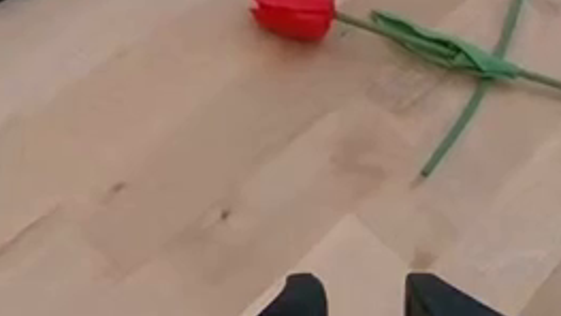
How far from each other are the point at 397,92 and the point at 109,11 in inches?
6.46

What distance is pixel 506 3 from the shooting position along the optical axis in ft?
1.45

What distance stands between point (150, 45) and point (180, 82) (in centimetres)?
2.8

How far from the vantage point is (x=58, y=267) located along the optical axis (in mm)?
303

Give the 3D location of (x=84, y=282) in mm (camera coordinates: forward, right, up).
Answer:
(302, -86, -55)

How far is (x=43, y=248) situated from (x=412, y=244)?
0.17 metres

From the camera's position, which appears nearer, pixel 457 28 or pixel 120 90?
pixel 120 90

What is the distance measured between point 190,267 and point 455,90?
7.35 inches

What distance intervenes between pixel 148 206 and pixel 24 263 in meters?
0.06

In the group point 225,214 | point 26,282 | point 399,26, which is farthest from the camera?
point 399,26

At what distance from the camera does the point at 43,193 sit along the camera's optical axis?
320 mm

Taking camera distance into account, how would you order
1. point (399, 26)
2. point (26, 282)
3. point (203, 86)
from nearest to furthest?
point (26, 282) < point (203, 86) < point (399, 26)

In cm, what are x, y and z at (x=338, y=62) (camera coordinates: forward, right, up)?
(39.2, 3.3, 5.3)

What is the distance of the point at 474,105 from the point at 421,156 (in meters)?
0.05

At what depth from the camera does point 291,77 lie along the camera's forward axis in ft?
1.25

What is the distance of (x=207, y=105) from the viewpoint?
0.36m

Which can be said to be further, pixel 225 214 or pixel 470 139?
pixel 470 139

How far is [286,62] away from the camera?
385 millimetres

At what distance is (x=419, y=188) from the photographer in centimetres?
35.8

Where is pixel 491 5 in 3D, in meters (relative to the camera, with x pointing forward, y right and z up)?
(0.439, 0.134, 0.096)

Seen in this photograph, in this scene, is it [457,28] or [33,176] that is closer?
[33,176]

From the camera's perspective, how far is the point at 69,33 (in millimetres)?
369

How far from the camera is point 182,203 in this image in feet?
1.08
